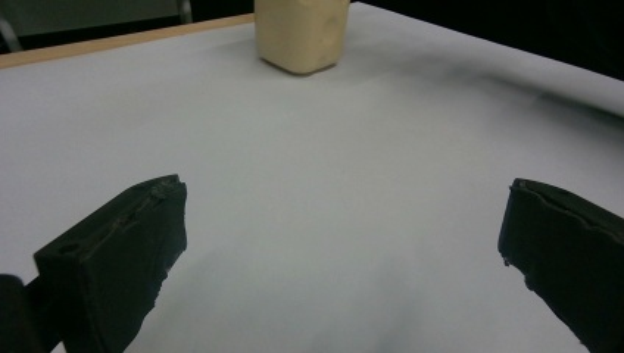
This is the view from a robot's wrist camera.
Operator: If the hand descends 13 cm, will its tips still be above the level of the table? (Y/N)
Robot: N
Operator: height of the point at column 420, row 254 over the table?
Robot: 0.0 cm
